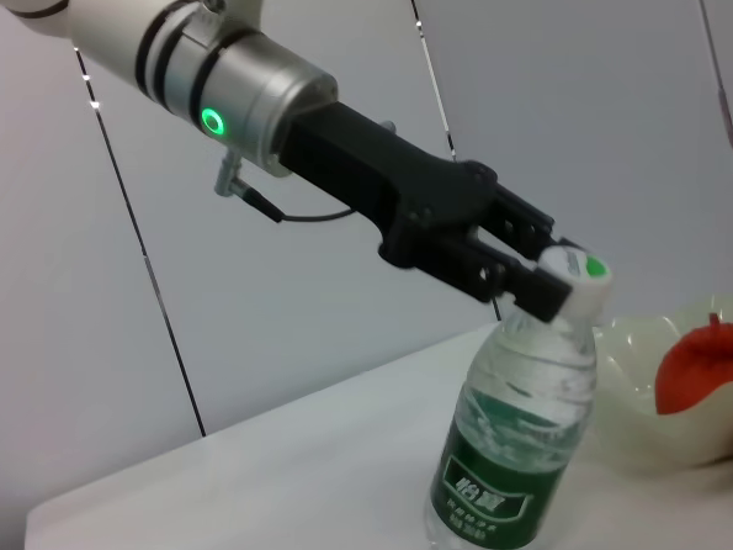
Question: Can you tell how far the bottle near x=514, y=439 is from the camera (cm)?
Answer: Maybe 34.8 cm.

Question: Estimate the camera's range to the spot at x=467, y=9. I need it in cm.
Answer: It's 85.5 cm away.

Question: Which is farther from the spot the photo was taken from, the spot at x=582, y=364 or the spot at x=728, y=502?
Answer: Farther: the spot at x=728, y=502

